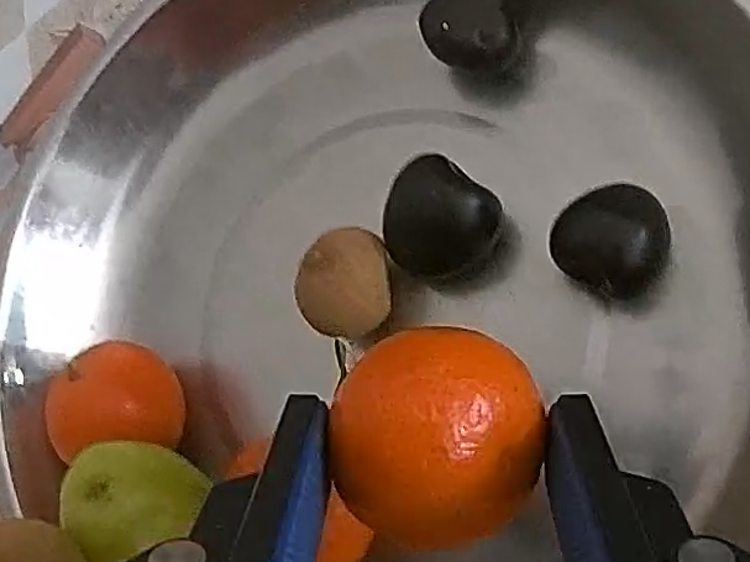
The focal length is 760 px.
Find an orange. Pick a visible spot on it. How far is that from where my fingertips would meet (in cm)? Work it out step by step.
Where the fingertips would meet: at (436, 431), depth ≈ 12.9 cm
Orange: at (436, 424), depth ≈ 10.9 cm
Forward = object depth - fingertip depth = 10.9 - 12.9 = -2.0 cm
Right of the fingertips ≈ 0.0 cm
Down from the fingertips ≈ -0.7 cm
Straight-line distance = sqrt(forward^2 + right^2 + down^2) = sqrt((-2.0)^2 + 0.0^2 + (-0.7)^2) = 2.1 cm
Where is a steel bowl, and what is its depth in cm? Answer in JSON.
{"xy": [265, 95], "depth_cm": 22.8}
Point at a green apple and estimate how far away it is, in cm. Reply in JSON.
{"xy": [135, 497], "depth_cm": 14.6}
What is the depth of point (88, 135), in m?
0.218
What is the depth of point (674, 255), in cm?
17.3
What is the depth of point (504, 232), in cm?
19.1
